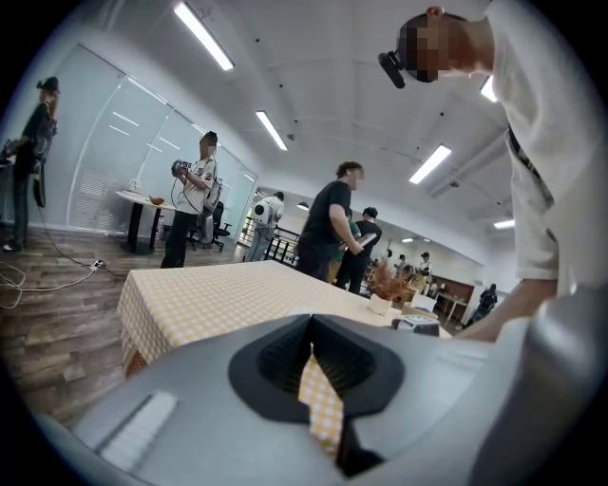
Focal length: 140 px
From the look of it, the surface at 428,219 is 3.3 meters from the camera.
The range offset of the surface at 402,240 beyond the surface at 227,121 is 2.2 meters.
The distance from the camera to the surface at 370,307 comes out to 0.6 meters.
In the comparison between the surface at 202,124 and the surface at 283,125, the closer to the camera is the surface at 202,124.
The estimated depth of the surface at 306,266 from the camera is 1.1 meters.
